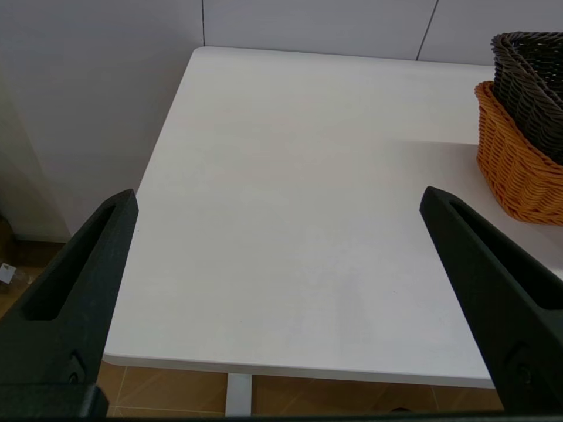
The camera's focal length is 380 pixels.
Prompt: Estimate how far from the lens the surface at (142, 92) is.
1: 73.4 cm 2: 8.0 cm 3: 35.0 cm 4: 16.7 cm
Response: 1

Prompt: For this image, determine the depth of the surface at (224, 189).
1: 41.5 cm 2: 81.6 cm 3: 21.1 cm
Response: 1

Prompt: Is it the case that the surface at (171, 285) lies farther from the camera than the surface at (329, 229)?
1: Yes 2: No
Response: 2

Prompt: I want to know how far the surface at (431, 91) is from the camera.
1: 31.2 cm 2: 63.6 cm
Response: 2

